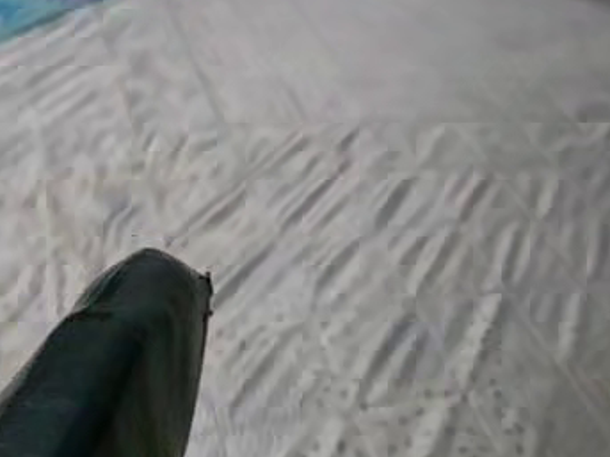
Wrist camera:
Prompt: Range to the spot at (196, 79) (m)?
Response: about 0.858 m

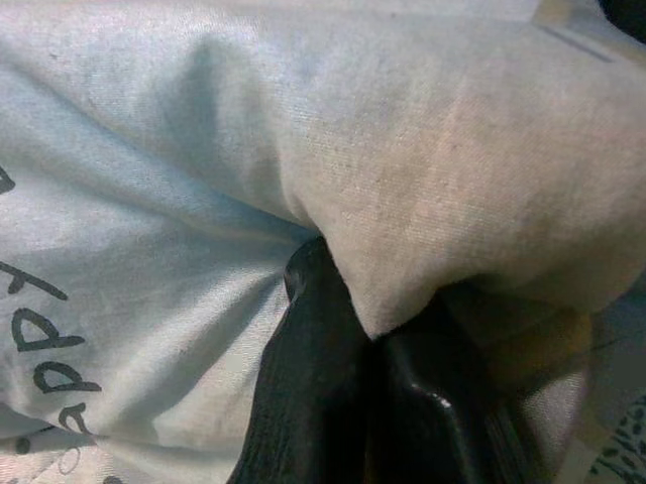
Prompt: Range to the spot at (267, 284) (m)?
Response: about 0.095 m

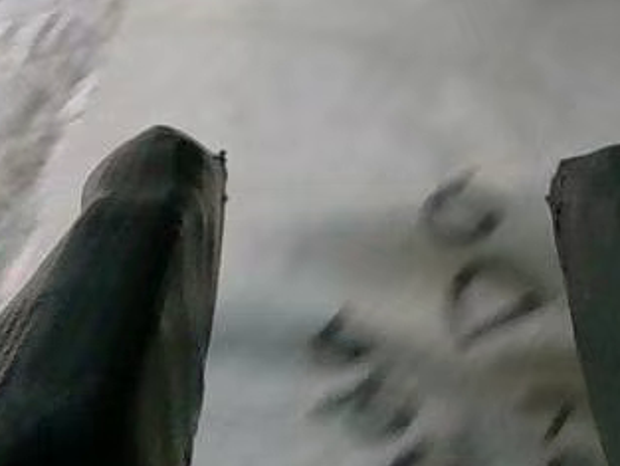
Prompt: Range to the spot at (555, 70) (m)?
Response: about 0.244 m

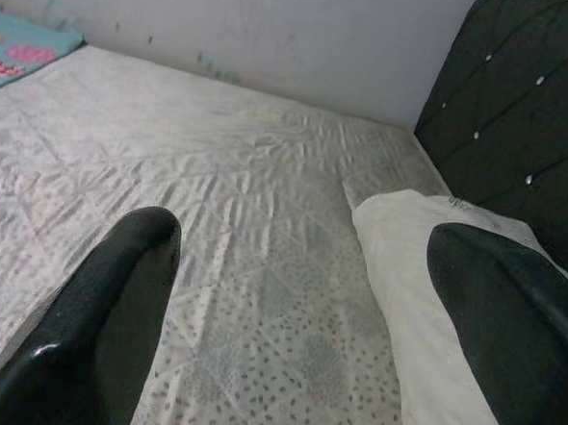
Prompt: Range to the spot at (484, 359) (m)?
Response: about 0.078 m

